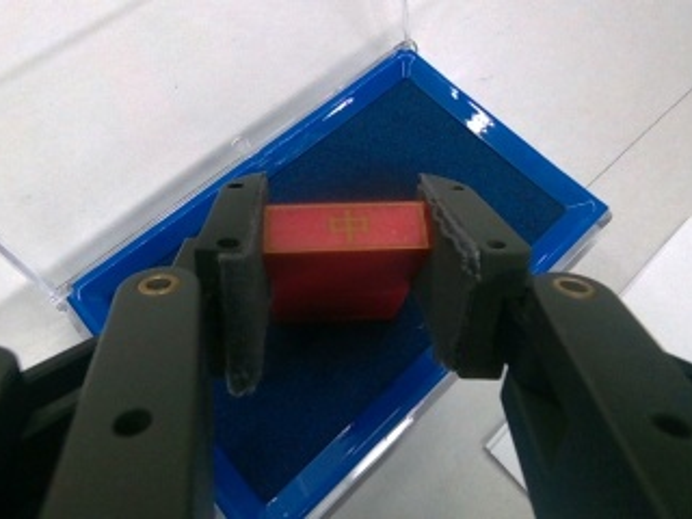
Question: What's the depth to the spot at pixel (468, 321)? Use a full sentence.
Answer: The camera sees the spot at pixel (468, 321) at a depth of 85 millimetres.

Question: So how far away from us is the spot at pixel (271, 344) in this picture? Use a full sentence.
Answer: Along the camera's viewing axis, the spot at pixel (271, 344) is 120 millimetres out.

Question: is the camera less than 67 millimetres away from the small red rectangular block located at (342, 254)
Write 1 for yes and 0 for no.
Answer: 0

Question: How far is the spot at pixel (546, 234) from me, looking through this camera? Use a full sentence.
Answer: The distance between the camera and the spot at pixel (546, 234) comes out to 139 millimetres.

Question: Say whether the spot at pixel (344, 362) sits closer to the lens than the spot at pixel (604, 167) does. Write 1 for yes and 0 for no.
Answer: 1

